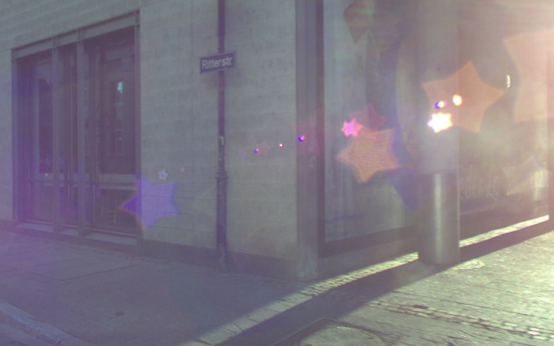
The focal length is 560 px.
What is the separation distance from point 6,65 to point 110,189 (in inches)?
136

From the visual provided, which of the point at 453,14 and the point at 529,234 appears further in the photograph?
the point at 529,234

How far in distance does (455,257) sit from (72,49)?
6.64m

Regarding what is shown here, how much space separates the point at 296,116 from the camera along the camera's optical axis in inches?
243

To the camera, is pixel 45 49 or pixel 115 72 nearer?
pixel 45 49

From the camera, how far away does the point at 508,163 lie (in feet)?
38.4

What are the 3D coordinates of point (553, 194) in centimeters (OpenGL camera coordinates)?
(650, -48, -1452)

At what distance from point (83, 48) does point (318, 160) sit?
4.63m

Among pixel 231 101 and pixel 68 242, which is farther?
pixel 68 242

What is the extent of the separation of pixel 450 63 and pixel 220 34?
9.51 feet

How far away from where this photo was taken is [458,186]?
7360 millimetres

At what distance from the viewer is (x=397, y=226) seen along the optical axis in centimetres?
783

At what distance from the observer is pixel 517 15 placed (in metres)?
12.4

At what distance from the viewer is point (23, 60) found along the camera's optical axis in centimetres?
999

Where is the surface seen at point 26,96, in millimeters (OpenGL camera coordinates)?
(-4760, 1420, -10130)

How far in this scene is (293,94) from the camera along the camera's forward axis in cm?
620

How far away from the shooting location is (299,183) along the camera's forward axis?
20.2 feet

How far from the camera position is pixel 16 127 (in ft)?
33.0

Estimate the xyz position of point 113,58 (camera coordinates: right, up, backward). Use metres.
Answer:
(-3.16, 2.14, -10.51)

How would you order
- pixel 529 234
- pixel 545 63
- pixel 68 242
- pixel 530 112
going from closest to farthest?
pixel 68 242 < pixel 529 234 < pixel 530 112 < pixel 545 63

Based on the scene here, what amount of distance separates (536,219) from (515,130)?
2287mm

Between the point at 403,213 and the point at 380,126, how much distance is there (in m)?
1.30

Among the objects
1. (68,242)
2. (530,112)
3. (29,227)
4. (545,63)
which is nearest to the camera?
(68,242)
